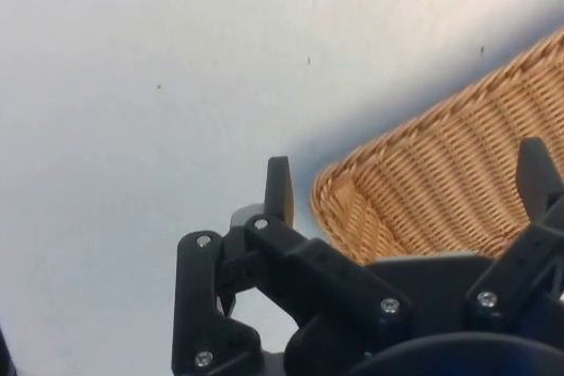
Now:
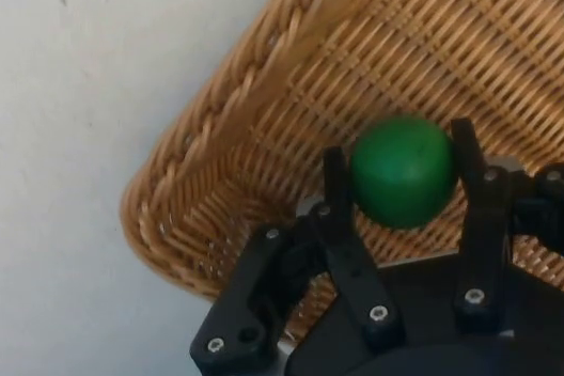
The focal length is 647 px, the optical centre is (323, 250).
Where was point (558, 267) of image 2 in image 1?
hidden
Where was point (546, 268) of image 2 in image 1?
hidden
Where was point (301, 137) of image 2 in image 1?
[408, 177]
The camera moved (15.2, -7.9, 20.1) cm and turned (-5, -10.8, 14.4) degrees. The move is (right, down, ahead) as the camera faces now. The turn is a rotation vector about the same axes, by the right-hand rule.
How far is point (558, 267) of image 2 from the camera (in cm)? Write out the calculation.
In image 1: hidden, so can't triangulate
Depth ≈ 31.4 cm
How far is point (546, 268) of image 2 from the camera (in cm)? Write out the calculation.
In image 1: hidden, so can't triangulate
Depth ≈ 31.6 cm
